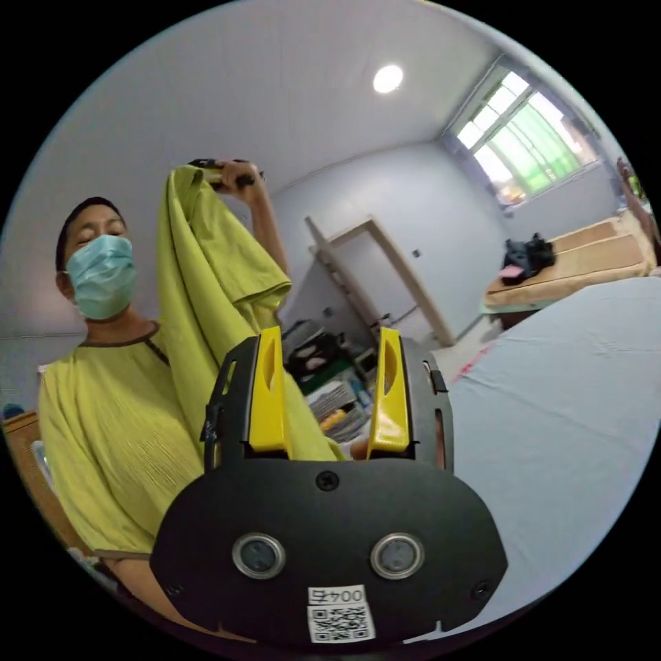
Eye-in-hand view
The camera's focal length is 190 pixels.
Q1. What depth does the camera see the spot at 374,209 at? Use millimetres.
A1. It's 2905 millimetres away.

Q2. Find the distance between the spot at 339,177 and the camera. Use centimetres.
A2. The camera is 284.4 centimetres from the spot at 339,177.

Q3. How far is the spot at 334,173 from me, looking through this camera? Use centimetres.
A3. Around 283.3 centimetres.

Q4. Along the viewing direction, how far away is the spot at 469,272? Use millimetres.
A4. 2873 millimetres or so.

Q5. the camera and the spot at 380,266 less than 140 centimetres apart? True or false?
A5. false

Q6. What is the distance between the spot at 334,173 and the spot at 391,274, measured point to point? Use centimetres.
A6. Straight line: 222.0 centimetres.

